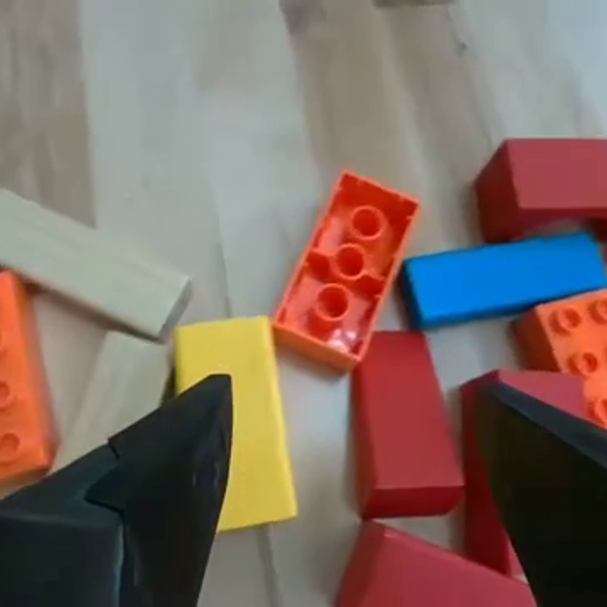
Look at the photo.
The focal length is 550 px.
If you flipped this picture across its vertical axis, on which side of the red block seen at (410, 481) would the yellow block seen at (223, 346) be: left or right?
right
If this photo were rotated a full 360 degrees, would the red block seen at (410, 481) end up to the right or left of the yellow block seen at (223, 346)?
right
